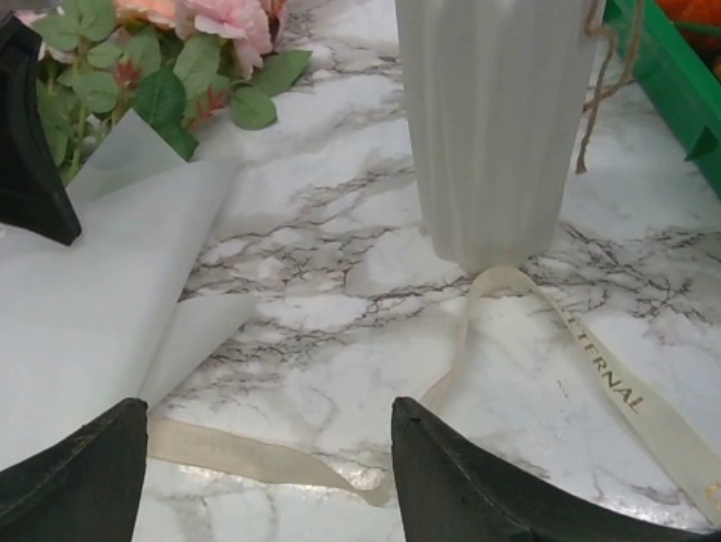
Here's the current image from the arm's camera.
(1) Out of the cream ribbon near <718, 492> and the vase near <496, 46>, which is closer to the end effector?
A: the cream ribbon B: the vase
Solution: B: the vase
(2) Guess how far the leaf near <281, 69> is from the lens.
A: 91.1 cm B: 47.8 cm C: 25.1 cm D: 173.6 cm
Solution: B: 47.8 cm
